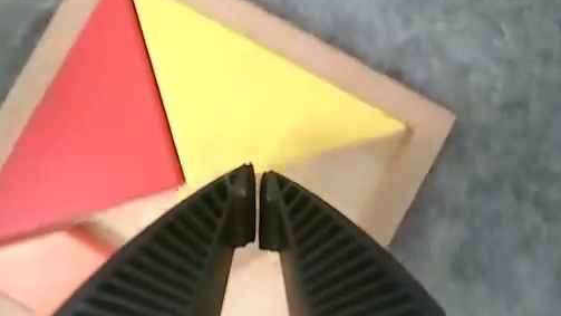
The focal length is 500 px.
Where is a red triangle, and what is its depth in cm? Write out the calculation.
Pixel: (93, 151)
Edges: (35, 108), (171, 188)
Apparent size = sqrt((171 - 35)^2 + (188 - 108)^2) = 158 px
Physical size: about 4.6 cm
Depth = focal length * physical size / apparent size = 500 * 4.6 / 158 = 14.6 cm
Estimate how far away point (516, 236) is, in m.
0.16
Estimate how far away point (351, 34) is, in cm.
16.1
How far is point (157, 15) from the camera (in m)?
0.15
